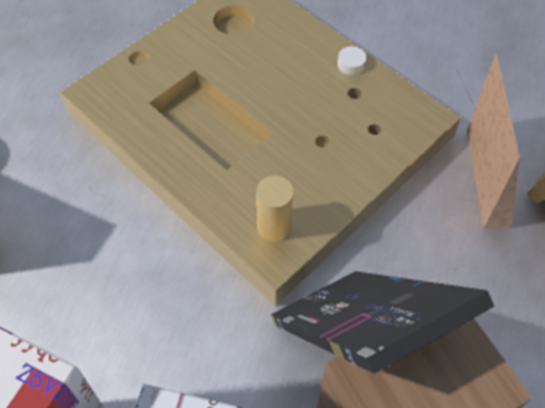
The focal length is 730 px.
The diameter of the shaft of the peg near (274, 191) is 20 mm.
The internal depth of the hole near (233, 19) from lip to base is 10 mm.
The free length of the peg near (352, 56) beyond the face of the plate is 8 mm.
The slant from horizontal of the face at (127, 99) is 0 degrees.
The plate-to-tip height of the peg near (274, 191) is 39 mm.
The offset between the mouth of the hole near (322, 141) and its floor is 7 mm.
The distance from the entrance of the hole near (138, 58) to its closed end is 4 mm.
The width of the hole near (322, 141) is 9 mm.
